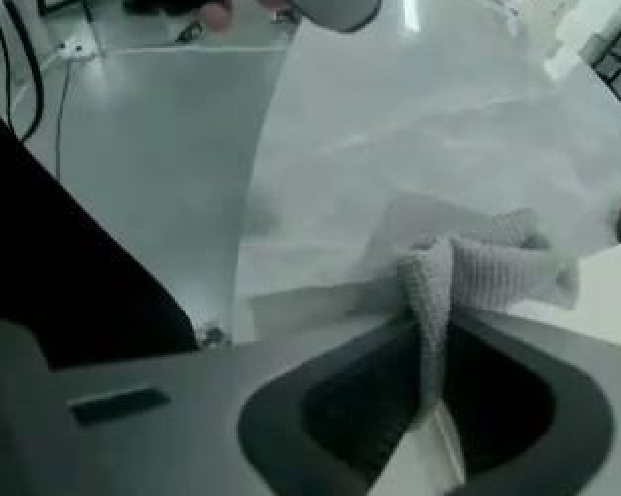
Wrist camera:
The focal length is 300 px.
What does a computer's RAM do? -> It temporarily holds the data and programs the computer is currently using.
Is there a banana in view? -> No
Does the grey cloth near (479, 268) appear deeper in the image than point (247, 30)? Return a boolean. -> False
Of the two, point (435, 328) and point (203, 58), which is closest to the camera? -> Point (435, 328).
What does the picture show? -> A gripper holds a crumpled grey knitted cloth over a pale, shiny table, with the floor and some cables visible to the left.
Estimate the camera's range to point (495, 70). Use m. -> 0.313 meters.
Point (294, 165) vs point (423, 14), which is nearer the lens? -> Point (294, 165).
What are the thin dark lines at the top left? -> Cables
